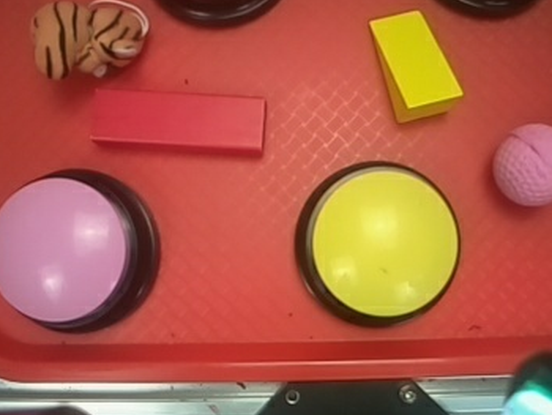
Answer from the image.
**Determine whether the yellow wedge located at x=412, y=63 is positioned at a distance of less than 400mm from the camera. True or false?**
true

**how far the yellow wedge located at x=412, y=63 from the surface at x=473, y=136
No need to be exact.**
around 55mm

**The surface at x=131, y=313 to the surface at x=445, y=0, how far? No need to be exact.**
around 249mm

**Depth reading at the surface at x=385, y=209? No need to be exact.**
around 255mm

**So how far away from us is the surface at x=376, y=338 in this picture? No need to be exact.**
around 280mm

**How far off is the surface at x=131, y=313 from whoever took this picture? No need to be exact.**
around 287mm

